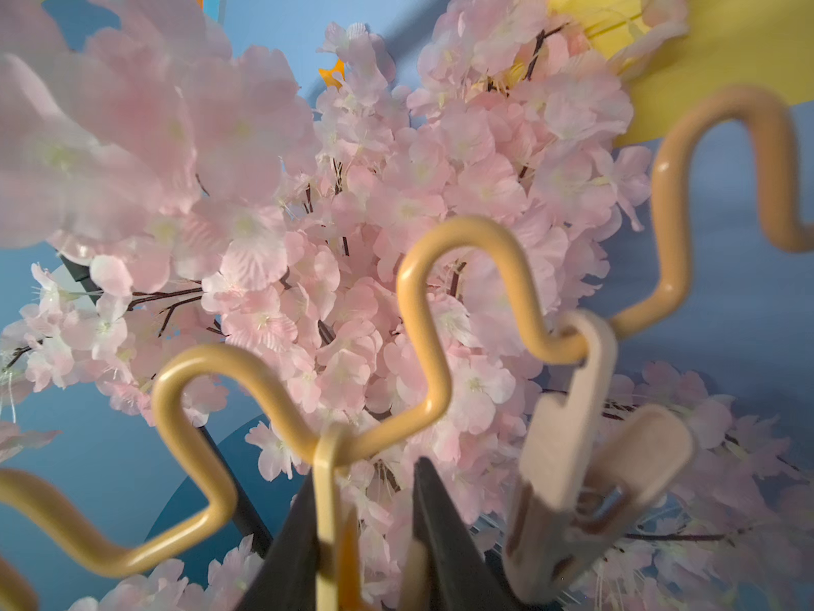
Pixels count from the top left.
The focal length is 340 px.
camera-to-clip located at (327, 505) distance - 3.1 inches
side shift to align with the clip located at (327, 505) - 0.4 inches left
